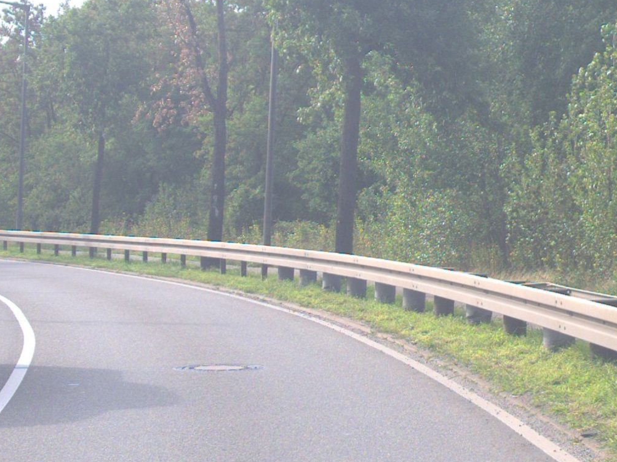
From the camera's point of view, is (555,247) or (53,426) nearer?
(53,426)

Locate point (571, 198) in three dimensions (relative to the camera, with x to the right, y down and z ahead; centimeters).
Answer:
(517, -64, 4127)

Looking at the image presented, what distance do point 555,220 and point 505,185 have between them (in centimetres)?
419

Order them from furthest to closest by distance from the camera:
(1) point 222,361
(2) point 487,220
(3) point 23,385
1. (2) point 487,220
2. (1) point 222,361
3. (3) point 23,385

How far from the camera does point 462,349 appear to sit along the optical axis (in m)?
19.6

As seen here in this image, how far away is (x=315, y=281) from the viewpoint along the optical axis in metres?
34.4

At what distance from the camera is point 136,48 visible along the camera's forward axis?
5800cm

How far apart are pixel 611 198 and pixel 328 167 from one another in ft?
113

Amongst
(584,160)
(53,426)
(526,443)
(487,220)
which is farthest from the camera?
(487,220)

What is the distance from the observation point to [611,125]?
39126mm

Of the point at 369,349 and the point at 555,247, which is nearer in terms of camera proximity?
the point at 369,349

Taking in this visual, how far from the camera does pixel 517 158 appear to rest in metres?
44.6

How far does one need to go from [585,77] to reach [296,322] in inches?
766

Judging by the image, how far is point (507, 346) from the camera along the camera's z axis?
63.5 ft

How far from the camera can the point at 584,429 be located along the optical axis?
1326 centimetres

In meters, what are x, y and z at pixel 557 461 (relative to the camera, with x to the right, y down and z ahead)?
(1.44, 1.33, 12.16)

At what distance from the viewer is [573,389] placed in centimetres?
1544

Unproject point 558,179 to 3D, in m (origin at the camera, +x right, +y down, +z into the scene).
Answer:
(5.46, -1.13, 45.95)

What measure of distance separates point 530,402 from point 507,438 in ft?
6.68

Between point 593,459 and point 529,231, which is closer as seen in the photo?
point 593,459

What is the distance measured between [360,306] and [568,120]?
18150mm

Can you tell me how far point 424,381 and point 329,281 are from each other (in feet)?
53.3

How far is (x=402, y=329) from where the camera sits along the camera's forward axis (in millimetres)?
23272
